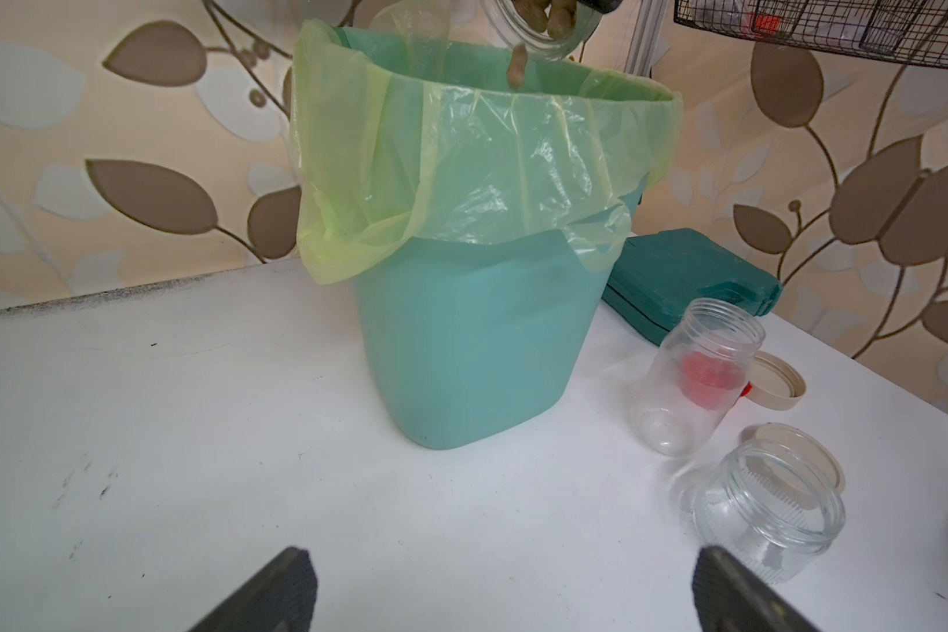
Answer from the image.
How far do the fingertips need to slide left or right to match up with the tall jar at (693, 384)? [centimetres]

In the left-right direction, the tall jar at (693, 384) is displaced from the claw by 15.7 cm right.

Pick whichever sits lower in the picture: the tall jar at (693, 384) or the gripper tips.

In the picture, the gripper tips appear lower than the tall jar at (693, 384).

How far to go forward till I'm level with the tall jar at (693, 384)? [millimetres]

The forward offset of the tall jar at (693, 384) from the gripper's fingertips along the gripper's pointing direction is 211 mm.

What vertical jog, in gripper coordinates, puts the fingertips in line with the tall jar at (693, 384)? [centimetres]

In the gripper's own frame, the vertical correction needed to align with the tall jar at (693, 384) is 8.4 cm down.

